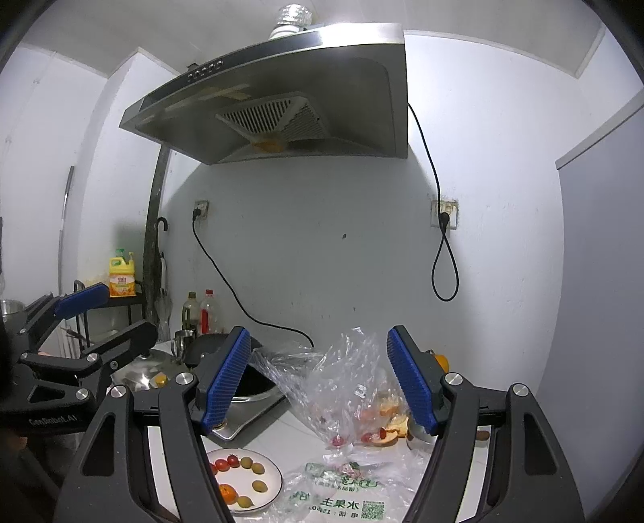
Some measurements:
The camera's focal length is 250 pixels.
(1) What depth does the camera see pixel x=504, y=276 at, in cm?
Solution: 65.5 centimeters, roughly.
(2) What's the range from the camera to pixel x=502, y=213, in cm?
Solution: Approximately 66.0 centimeters.
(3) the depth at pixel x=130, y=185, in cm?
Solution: Roughly 100.5 centimeters from the viewpoint.
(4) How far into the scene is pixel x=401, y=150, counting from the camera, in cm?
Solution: It's roughly 71.0 centimeters from the lens.
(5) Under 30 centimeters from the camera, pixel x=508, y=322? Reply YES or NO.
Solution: NO
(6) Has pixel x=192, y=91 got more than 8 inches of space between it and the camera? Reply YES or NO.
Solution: YES
